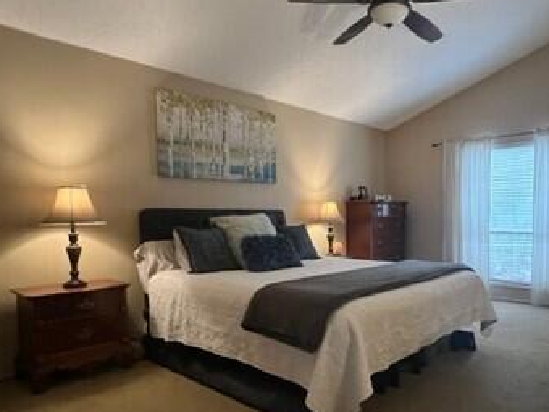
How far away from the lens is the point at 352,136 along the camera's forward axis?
5.78 m

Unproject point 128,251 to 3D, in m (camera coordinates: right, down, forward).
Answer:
(-1.19, 0.40, 3.71)

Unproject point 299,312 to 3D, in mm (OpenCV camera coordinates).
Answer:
(145, 571, 2188)

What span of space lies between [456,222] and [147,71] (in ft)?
13.0

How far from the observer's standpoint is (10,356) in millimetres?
3126

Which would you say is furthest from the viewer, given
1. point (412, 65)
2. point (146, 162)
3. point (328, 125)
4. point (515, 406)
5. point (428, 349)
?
point (328, 125)

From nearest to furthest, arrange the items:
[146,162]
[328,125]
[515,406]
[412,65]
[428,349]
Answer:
[515,406], [428,349], [146,162], [412,65], [328,125]

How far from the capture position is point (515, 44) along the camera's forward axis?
4502mm

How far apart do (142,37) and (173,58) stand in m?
0.34

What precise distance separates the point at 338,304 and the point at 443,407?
3.02 feet

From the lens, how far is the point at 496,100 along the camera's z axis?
16.5ft

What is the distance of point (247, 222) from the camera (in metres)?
3.86

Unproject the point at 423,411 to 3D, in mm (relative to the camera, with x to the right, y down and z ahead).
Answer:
(858, 1172, 2218)

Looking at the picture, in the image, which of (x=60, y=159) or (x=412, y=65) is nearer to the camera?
(x=60, y=159)

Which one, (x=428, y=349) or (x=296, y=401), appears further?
(x=428, y=349)

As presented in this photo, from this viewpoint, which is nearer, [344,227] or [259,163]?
[259,163]

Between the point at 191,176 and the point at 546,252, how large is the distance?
157 inches

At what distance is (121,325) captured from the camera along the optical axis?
318 cm

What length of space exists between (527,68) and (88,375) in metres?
5.40

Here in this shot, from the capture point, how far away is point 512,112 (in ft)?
16.0

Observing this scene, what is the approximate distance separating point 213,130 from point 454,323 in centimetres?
281

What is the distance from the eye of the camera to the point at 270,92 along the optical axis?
463cm

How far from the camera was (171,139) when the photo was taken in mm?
3968
